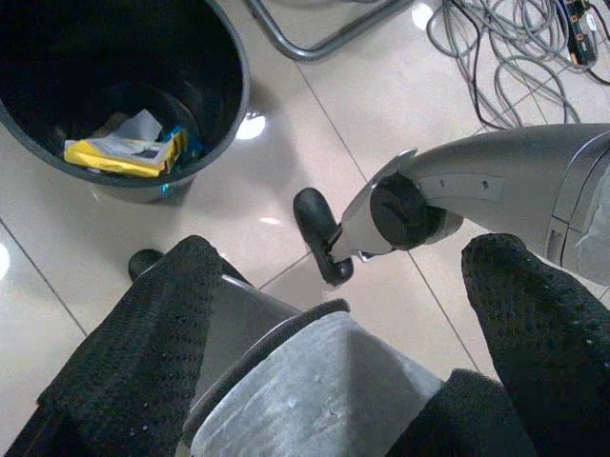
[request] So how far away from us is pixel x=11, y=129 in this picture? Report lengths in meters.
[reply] 0.350
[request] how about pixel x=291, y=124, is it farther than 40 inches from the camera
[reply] No.
